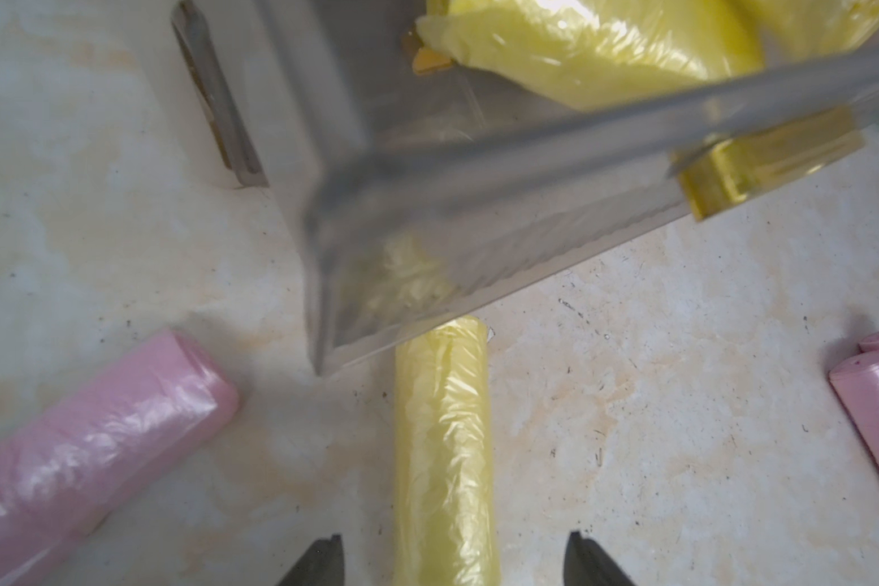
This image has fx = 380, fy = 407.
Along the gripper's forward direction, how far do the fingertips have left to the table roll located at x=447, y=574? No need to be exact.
2 cm forward.
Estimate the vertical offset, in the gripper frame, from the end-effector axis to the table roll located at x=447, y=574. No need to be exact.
4 cm down.
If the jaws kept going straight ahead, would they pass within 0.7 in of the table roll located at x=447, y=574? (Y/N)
N.
